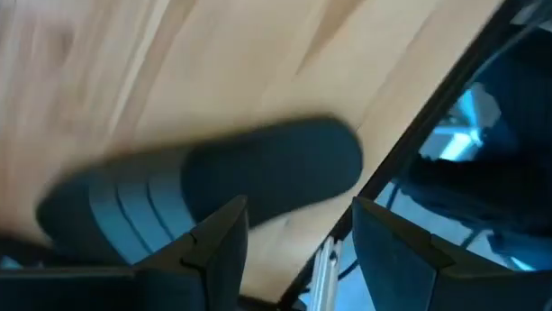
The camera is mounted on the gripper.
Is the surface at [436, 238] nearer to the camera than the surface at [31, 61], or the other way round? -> Of the surface at [31, 61] and the surface at [436, 238], the lower depth value goes to the surface at [436, 238].
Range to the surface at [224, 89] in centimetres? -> The scene depth at the surface at [224, 89] is 23.3 cm.
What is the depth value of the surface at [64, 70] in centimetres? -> Judging by eye, the surface at [64, 70] is 20.5 cm from the camera.
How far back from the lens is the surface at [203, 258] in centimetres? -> The scene depth at the surface at [203, 258] is 6.1 cm.
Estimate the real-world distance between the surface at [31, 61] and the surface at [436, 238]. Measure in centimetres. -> Straight-line distance, the surface at [31, 61] to the surface at [436, 238]: 25.7 cm.
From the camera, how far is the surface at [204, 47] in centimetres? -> The estimated depth of the surface at [204, 47] from the camera is 21.7 cm.
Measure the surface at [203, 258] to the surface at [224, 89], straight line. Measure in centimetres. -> A string stretched from the surface at [203, 258] to the surface at [224, 89] would measure 18.9 cm.
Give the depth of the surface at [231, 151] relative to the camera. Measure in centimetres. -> The camera sees the surface at [231, 151] at a depth of 23.7 cm.
